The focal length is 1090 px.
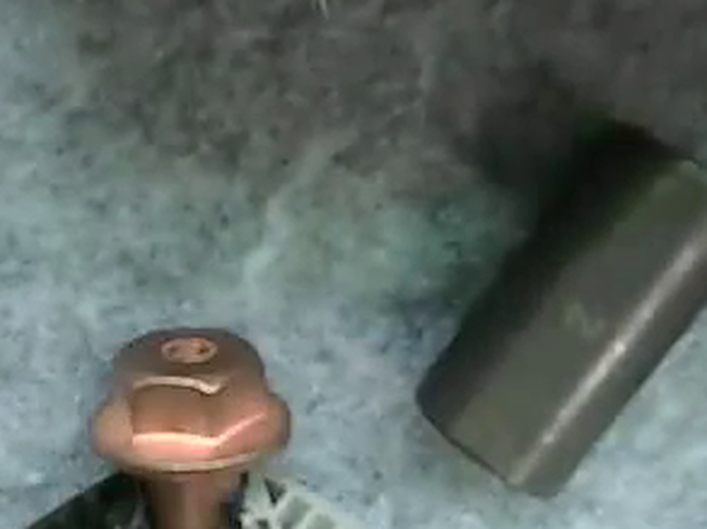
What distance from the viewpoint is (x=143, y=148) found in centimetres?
11.2

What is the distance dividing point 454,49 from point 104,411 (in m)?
0.051

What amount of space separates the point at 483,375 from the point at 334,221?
0.023 meters

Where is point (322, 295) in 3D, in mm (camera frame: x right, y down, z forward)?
(-3, 3, 118)

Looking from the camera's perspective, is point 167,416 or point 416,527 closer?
point 167,416

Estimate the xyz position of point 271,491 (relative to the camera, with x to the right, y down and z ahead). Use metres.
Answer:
(-0.009, 0.025, 0.116)

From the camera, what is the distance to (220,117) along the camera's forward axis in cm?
11.2

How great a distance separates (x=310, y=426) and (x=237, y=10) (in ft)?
0.148

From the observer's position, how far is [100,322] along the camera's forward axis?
0.116 m

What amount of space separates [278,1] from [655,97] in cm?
4.0

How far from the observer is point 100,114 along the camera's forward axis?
0.111 meters

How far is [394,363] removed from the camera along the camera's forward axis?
0.120m

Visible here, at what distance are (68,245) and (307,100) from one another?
0.029 metres

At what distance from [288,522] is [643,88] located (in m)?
0.057

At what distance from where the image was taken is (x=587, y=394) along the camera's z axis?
0.107 metres

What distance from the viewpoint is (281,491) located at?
116 millimetres

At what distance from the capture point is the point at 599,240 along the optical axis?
10.6 centimetres

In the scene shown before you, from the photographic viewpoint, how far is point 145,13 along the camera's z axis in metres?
0.109

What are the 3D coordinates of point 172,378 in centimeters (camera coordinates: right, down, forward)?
(-1.8, 1.1, 10.5)
